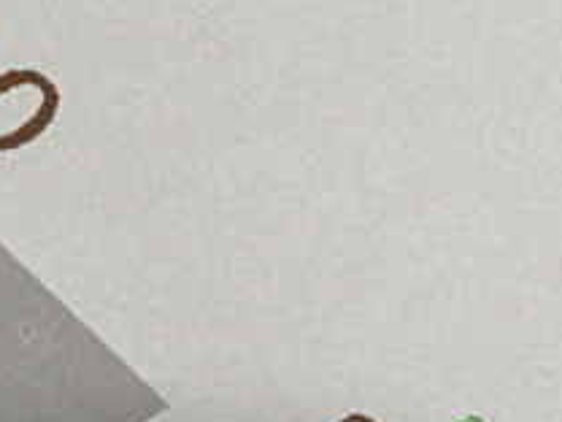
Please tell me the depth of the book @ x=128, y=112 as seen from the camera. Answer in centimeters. 12.9
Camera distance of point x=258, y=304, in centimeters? 14.1
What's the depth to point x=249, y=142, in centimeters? 13.1
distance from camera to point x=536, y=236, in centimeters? 13.8
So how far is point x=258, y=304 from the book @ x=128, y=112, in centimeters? 2.6
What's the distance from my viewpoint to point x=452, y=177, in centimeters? 13.4
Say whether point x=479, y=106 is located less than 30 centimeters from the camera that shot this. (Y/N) Y.
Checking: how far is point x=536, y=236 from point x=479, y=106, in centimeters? 1.7
